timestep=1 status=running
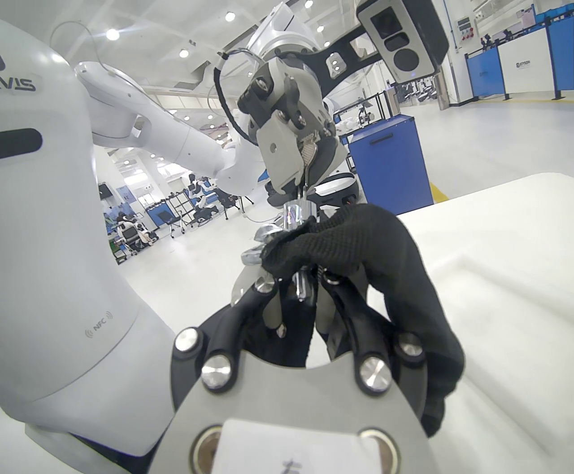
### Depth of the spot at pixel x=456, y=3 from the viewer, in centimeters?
Approximately 385.3 centimeters

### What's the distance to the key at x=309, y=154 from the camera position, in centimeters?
Approximately 15.5 centimeters

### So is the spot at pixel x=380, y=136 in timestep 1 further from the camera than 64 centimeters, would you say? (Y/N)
Y

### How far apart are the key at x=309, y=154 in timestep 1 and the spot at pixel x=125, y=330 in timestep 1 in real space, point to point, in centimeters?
Approximately 35.2 centimeters

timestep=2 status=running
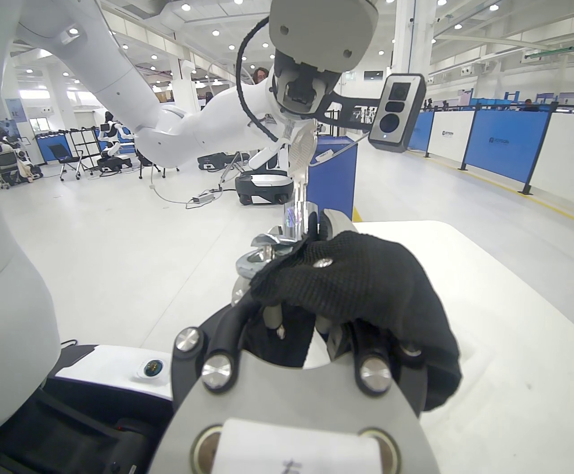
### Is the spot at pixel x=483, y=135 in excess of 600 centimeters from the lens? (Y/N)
N

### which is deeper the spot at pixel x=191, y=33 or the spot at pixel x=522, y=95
The spot at pixel x=191, y=33

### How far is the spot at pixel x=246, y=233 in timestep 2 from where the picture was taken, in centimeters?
Approximately 219.0 centimeters

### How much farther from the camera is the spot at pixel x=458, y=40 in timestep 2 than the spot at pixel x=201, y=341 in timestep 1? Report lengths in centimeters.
470.0 centimeters

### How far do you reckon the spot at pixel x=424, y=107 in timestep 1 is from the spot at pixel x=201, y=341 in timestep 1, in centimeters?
Approximately 709.6 centimeters

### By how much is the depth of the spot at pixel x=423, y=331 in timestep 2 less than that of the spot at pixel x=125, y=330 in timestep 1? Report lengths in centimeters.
23.3 centimeters

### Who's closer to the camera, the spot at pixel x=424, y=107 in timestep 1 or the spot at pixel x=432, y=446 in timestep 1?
The spot at pixel x=432, y=446 in timestep 1

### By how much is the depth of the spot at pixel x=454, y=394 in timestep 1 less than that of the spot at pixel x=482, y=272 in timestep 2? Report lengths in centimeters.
24.0 centimeters

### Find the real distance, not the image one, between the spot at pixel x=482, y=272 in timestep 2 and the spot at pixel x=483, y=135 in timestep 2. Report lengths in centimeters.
Approximately 440.2 centimeters

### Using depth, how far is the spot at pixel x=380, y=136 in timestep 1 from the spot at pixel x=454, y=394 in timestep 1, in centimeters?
Approximately 118.7 centimeters

